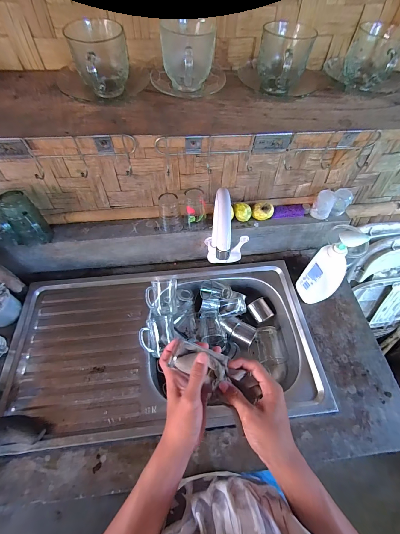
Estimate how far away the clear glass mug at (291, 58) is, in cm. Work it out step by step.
Opposite edges: (283, 21), (283, 95)
Actual size ≈ 11.8 cm
Size in pixels = 95 - 21 = 74 px
Focal length ≈ 240 px
Depth = focal length × actual size / size in pixels = 240 × 11.8 / 74 = 38.3 cm
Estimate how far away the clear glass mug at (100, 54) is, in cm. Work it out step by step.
Opposite edges: (98, 18), (98, 97)
Actual size ≈ 11.6 cm
Size in pixels = 97 - 18 = 79 px
Depth = focal length × actual size / size in pixels = 240 × 11.6 / 79 = 35.2 cm
